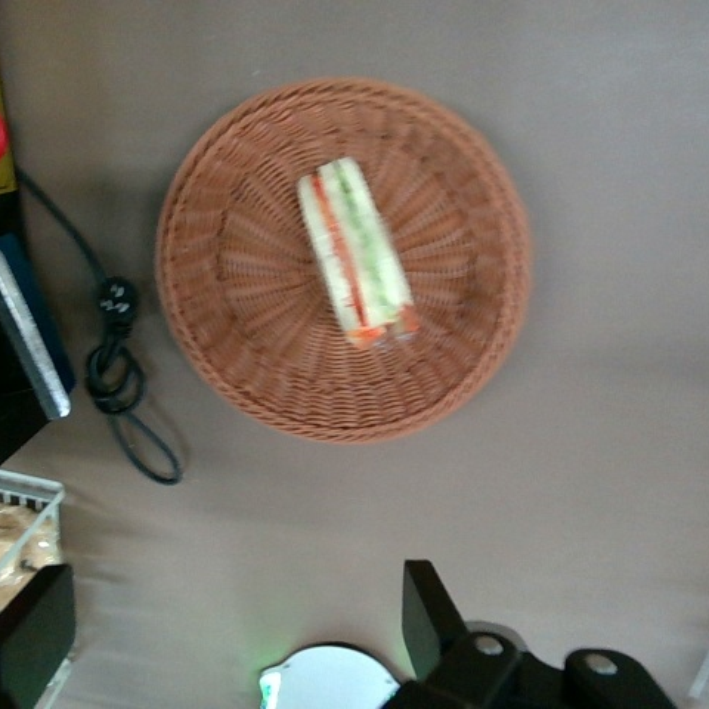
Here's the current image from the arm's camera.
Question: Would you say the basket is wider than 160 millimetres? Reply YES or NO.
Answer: YES

